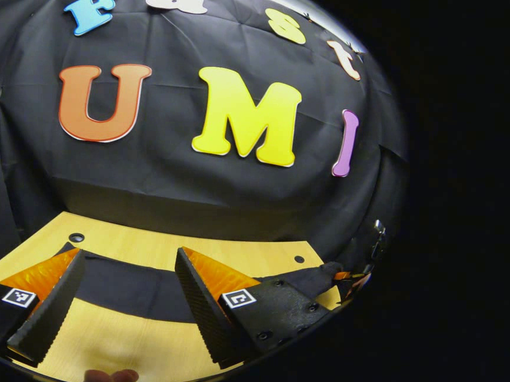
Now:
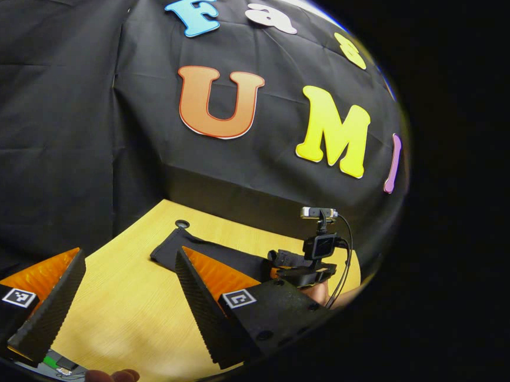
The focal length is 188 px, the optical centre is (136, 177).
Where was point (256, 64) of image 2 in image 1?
[144, 53]
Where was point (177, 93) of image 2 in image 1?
[58, 98]
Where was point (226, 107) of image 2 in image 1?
[107, 106]
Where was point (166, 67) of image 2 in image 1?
[49, 72]
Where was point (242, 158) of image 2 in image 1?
[130, 161]
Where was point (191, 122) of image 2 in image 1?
[70, 128]
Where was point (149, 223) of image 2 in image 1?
[41, 239]
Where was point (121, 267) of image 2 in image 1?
hidden
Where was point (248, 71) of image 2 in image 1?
[133, 62]
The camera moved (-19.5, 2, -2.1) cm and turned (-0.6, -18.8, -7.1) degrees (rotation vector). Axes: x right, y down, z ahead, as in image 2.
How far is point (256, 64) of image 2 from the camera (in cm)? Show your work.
In image 1: (144, 53)
Lens distortion: too large to triangulate
Depth by eye ≈ 44.7 cm
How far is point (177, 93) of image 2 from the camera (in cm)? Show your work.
In image 1: (58, 98)
Lens distortion: too large to triangulate
Depth by eye ≈ 64.0 cm
